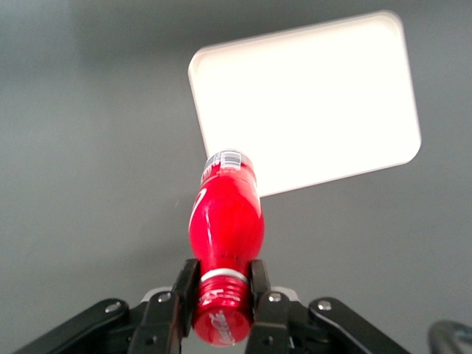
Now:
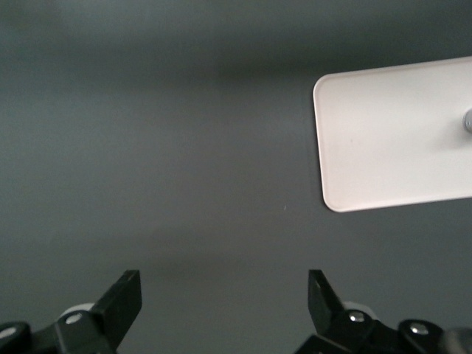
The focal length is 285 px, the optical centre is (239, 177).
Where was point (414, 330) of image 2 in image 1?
on the gripper
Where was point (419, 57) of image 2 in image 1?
[304, 15]
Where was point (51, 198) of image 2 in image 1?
out of view
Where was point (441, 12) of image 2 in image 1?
out of view
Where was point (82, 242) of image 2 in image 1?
out of view
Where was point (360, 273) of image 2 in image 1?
[270, 259]
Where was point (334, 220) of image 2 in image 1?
hidden
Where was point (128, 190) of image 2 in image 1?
out of view
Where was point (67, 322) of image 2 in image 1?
on the gripper
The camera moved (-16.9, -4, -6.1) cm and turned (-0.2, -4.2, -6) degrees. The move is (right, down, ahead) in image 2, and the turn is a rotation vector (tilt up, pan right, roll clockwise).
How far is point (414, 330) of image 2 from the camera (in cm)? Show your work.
Match in image 1: it moves with the camera, so can't triangulate
Estimated depth ≈ 8.7 cm
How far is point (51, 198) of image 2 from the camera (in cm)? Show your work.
Match in image 1: out of view, so can't triangulate
Estimated depth ≈ 57.6 cm
